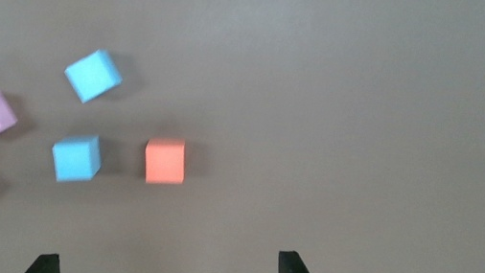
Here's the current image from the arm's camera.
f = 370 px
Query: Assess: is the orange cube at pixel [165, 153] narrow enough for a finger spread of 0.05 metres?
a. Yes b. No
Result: b
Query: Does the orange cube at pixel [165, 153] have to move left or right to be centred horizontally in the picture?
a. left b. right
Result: b
